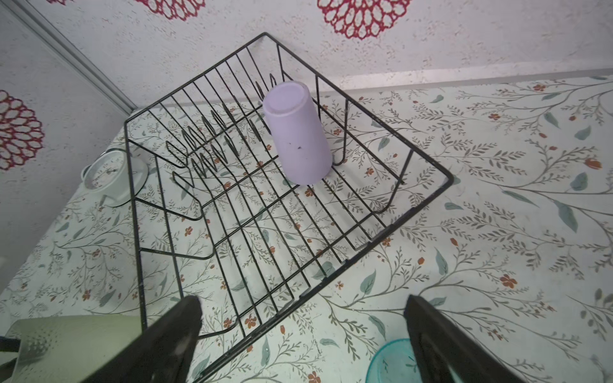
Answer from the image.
To reach the lilac tumbler at column 290, row 113, how far do I go left or right, up or down, forward or back?
(a) 13 mm left, 46 mm up, 198 mm forward
(b) 13 mm left, 46 mm down, 198 mm forward
(a)

How far to the side of the end effector does the rack at column 286, row 234 lie?
(a) 26 mm left
(b) 26 mm right
(a)

how far till the fingertips are even with the rack at column 286, row 234
(a) 89 mm
(b) 216 mm
(c) 139 mm
(b)

